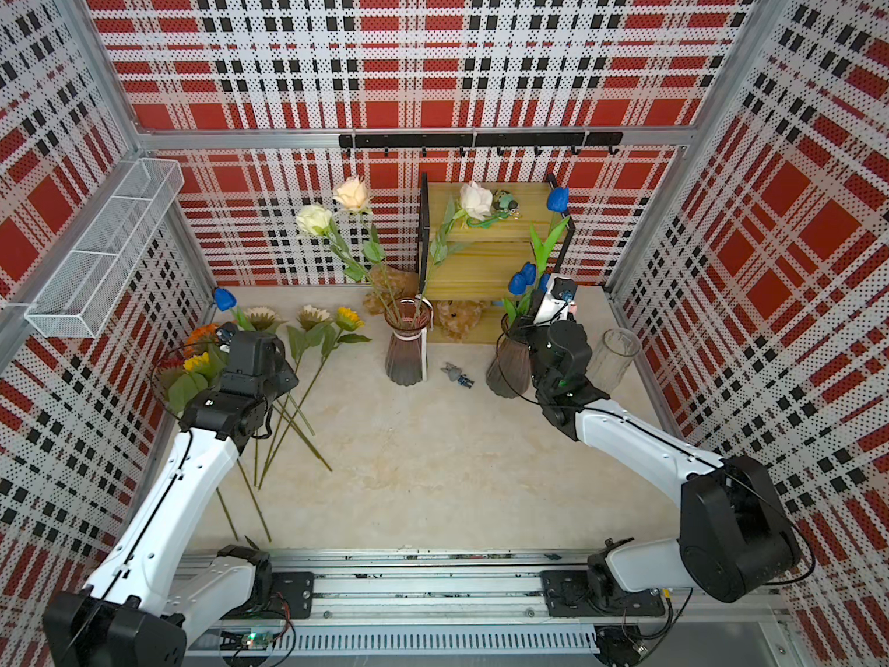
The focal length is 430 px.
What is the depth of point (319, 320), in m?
1.100
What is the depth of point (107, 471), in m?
0.840
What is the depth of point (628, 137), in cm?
91.1
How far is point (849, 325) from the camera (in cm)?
63.2
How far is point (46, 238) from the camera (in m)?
0.697
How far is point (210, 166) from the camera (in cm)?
98.9
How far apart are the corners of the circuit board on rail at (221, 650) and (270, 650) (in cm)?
9.1
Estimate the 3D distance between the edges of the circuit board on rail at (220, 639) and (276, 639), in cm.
11.3
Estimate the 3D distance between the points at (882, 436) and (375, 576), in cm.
79.9
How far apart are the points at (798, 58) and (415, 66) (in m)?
0.645
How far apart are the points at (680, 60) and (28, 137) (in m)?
1.153
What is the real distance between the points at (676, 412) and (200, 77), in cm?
128.1
